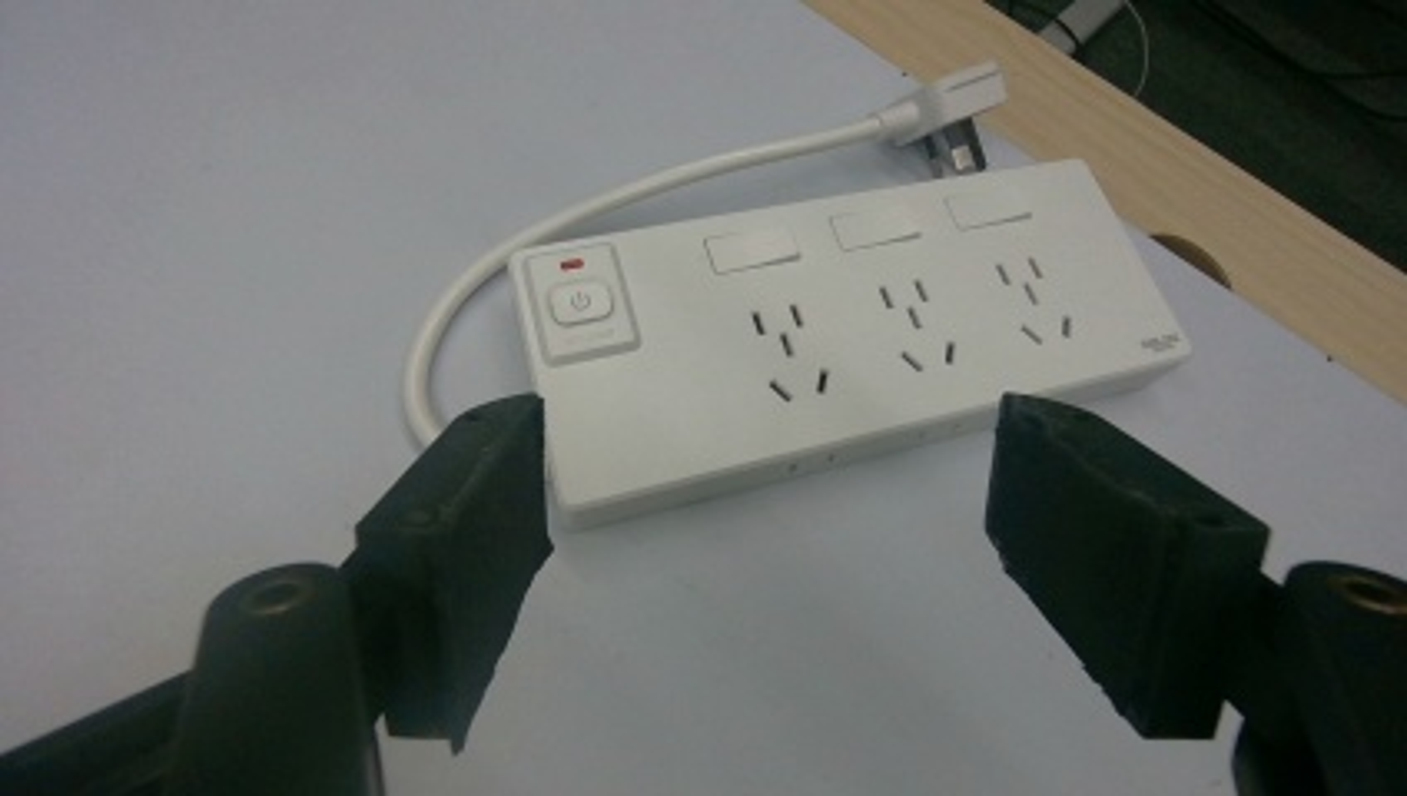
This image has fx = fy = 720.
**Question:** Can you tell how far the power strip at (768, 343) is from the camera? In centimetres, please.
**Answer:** 22.1 cm

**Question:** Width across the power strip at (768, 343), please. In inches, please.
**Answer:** 3.4 in

